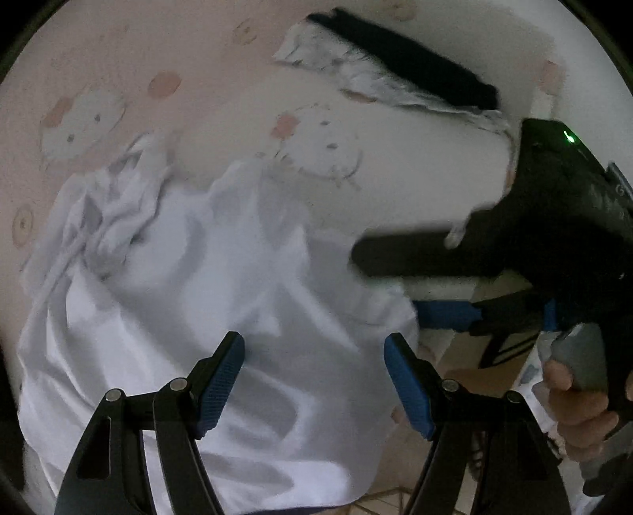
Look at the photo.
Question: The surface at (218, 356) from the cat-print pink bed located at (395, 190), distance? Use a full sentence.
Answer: The direct distance between the surface at (218, 356) and the cat-print pink bed located at (395, 190) works out to 17.7 cm.

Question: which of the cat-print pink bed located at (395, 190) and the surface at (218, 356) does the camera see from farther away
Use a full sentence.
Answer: Comparing the surface at (218, 356) and the cat-print pink bed located at (395, 190), the more distant object is the cat-print pink bed located at (395, 190).

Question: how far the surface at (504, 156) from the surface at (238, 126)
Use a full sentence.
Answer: Taking depth into account, the surface at (504, 156) and the surface at (238, 126) are 33.9 cm apart.

